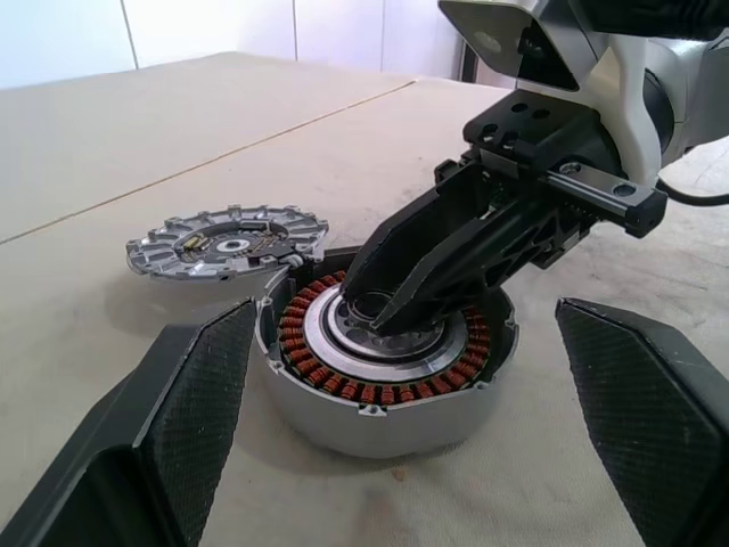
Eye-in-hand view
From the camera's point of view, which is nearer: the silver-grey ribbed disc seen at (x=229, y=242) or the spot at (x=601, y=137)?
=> the spot at (x=601, y=137)
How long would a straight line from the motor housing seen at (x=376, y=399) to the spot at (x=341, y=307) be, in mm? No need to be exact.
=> 44 millimeters
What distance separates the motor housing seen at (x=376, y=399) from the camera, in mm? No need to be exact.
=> 137 millimeters
